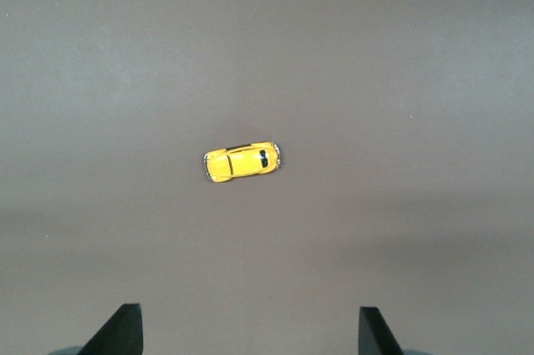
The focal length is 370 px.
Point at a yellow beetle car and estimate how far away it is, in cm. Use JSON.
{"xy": [230, 164], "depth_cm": 53.2}
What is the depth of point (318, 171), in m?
0.57
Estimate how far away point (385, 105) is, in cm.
55.2
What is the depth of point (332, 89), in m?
0.55
